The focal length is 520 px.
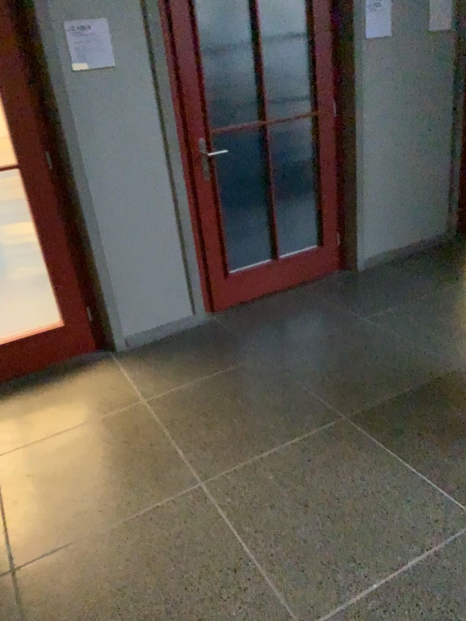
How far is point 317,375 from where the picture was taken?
2.55 m

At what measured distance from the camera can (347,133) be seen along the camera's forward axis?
3.41 m

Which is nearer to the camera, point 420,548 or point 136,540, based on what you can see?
point 420,548

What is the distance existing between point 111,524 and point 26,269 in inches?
58.9

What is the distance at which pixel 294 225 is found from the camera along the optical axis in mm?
3781

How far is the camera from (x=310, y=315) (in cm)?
317

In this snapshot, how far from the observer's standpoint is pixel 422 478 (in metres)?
1.85

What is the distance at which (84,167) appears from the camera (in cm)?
267

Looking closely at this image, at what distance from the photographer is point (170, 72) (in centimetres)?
276

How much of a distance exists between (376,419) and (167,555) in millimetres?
1017

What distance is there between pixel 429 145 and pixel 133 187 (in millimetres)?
2267

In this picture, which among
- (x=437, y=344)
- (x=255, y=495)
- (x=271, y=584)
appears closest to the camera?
(x=271, y=584)

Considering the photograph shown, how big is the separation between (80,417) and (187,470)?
0.70 metres

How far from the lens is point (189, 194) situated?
3064mm

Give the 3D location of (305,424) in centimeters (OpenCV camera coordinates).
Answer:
(32, 52, 222)

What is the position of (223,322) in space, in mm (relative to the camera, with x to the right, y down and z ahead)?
(-53, 117, 3219)

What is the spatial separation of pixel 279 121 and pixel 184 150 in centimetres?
72

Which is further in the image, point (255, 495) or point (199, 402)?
point (199, 402)

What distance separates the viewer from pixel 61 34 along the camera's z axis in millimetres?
2430

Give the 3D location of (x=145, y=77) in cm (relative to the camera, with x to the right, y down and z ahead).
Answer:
(-45, -117, 268)

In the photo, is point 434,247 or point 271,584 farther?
point 434,247

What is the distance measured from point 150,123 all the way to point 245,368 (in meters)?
1.39

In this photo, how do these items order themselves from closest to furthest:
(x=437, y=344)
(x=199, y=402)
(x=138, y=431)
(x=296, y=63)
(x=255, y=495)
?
(x=255, y=495), (x=138, y=431), (x=199, y=402), (x=437, y=344), (x=296, y=63)
